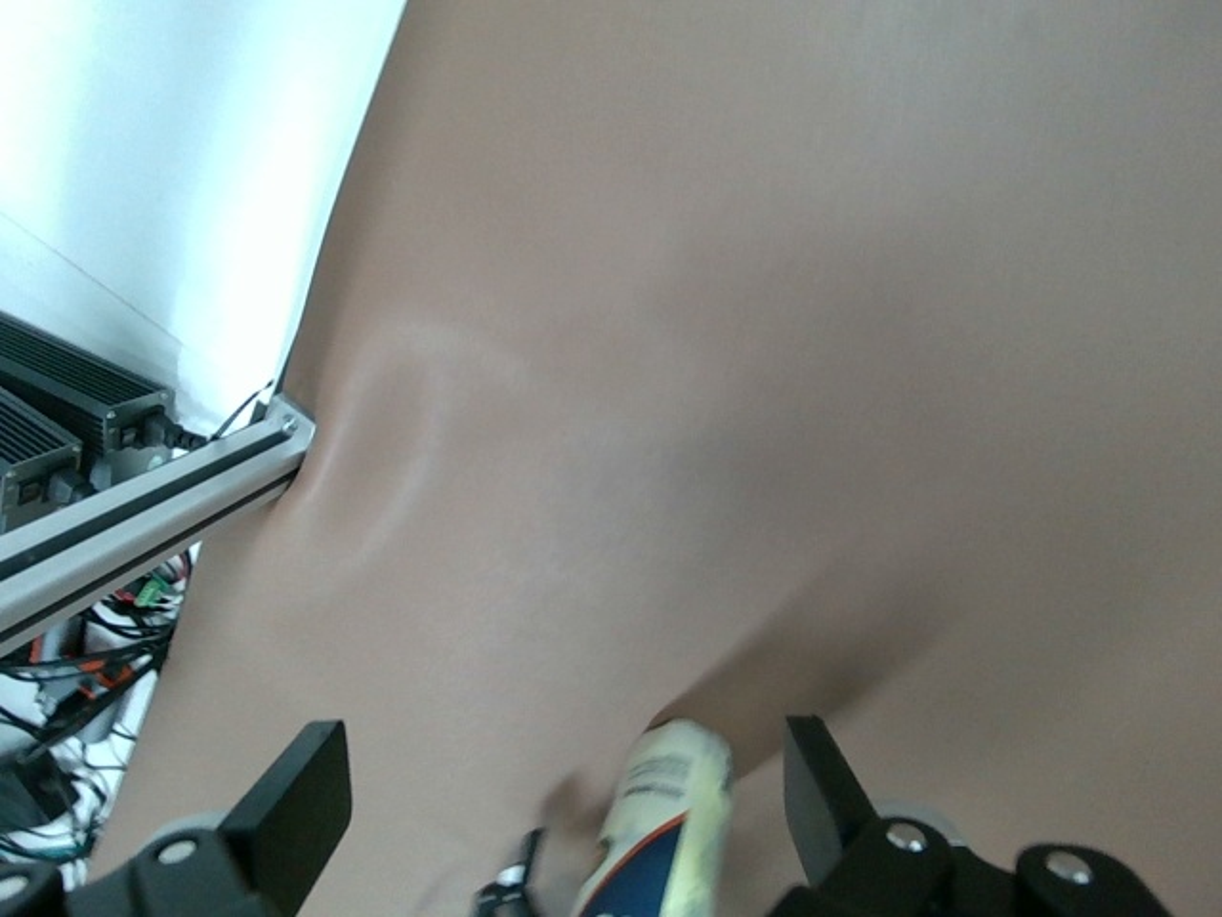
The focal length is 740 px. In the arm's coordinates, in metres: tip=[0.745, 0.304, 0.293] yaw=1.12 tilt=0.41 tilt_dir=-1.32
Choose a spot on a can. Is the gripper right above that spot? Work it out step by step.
Can: pixel (669, 820)
Where the gripper would land: (752, 386)
Offset right in the image ≈ -0.020 m
Offset up in the image ≈ -0.241 m
Image right, in the arm's axes = (cos(yaw), sin(yaw)) = (cos(1.12), sin(1.12)) = (0.436, 0.900)
Image up, in the arm's axes = (-sin(yaw), cos(yaw)) = (-0.900, 0.436)
Move = offset right · image right + offset up · image up = -0.020 · (0.436, 0.900) + (-0.241) · (-0.900, 0.436) = (0.208, -0.123) m
New position = tip + move = (0.745, 0.304) + (0.208, -0.123) = (0.953, 0.181) m
Length of the move = √(0.208² + (-0.123)²) = 0.242 m
Lined up (within 0.02 m)? 0.242 ≥ 0.02, so no
